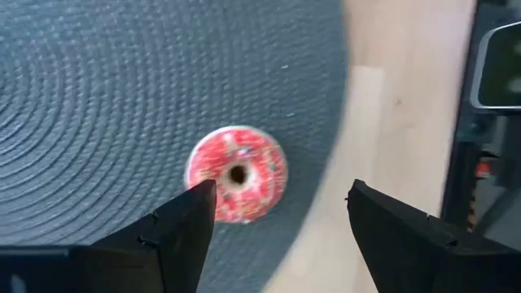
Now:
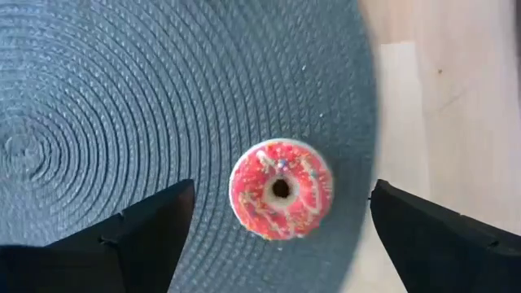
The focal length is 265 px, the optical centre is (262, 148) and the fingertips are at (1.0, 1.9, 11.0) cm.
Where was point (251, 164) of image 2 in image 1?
[215, 145]
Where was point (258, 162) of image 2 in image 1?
[223, 144]
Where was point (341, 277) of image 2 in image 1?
[274, 267]
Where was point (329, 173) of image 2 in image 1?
[286, 169]
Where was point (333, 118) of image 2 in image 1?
[301, 120]
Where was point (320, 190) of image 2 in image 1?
[274, 182]
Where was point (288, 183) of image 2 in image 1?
[245, 171]
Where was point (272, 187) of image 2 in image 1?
[230, 171]
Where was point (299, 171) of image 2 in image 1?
[259, 161]
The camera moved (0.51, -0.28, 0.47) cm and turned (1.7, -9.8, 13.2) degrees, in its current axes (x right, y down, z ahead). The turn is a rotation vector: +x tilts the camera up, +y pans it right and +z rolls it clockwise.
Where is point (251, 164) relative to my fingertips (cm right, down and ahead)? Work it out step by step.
In image 1: (215, 145)
Lens distortion: small
Corrected for the turn = (215, 145) rotated by (-1.7, 9.8, -13.2) degrees = (262, 158)
Disparity in x = 262 - 251 = 11 px
Pixels from centre = 262 - 262 = 0 px
Depth = (focal length × move right - pixels from centre × move ahead) / disparity = (265 × 0.51 - 0 × 0.47) / 11 = (135.15 - 0) / 11 = 135.15 / 11 = 12.3 cm
Right of the camera = (x - centre x) × depth / focal length = (251 - 262) × 12.3 / 265 = -0.5 cm
Down from the camera = (y - centre y) × depth / focal length = (164 - 148) × 12.3 / 265 = 0.7 cm
Offset = (right, down, depth) - fingertips = (-0.5, 0.7, 12.3) - (1.0, 1.9, 11.0) = (-1.5, -1.2, 1.3) cm
If I closed now, would that point be between the fingertips? no
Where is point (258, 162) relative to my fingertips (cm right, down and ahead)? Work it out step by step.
In image 1: (223, 144)
Lens distortion: small
Corrected for the turn = (223, 144) rotated by (-1.7, 9.8, -13.2) degrees = (269, 156)
Disparity in x = 269 - 258 = 11 px
Pixels from centre = 269 - 262 = 7 px
Depth = (focal length × move right - pixels from centre × move ahead) / disparity = (265 × 0.51 - 7 × 0.47) / 11 = (135.15 - 3.29) / 11 = 131.86 / 11 = 12.0 cm
Right of the camera = (x - centre x) × depth / focal length = (258 - 262) × 12.0 / 265 = -0.2 cm
Down from the camera = (y - centre y) × depth / focal length = (162 - 148) × 12.0 / 265 = 0.6 cm
Offset = (right, down, depth) - fingertips = (-0.2, 0.6, 12.0) - (1.0, 1.9, 11.0) = (-1.2, -1.3, 1.0) cm
If I closed now, would that point be between the fingertips? maybe
